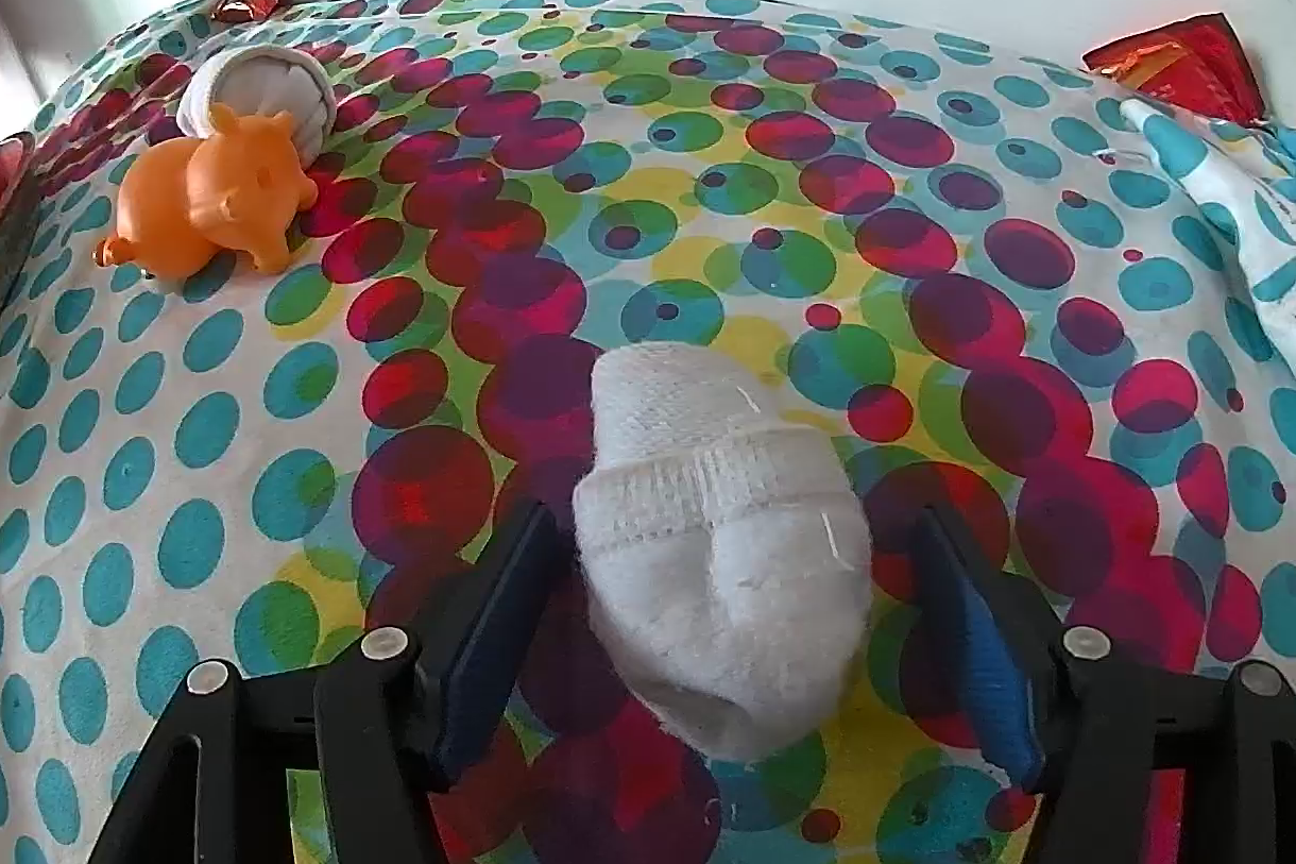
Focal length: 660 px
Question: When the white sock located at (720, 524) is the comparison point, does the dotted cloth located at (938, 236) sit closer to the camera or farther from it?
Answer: farther

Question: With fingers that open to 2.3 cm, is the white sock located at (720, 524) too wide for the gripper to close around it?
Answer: yes

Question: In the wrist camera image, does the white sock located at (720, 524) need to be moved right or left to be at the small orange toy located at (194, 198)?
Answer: left

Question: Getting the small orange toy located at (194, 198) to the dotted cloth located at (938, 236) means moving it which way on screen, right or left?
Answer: right

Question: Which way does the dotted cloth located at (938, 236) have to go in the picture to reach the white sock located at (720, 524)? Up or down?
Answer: down

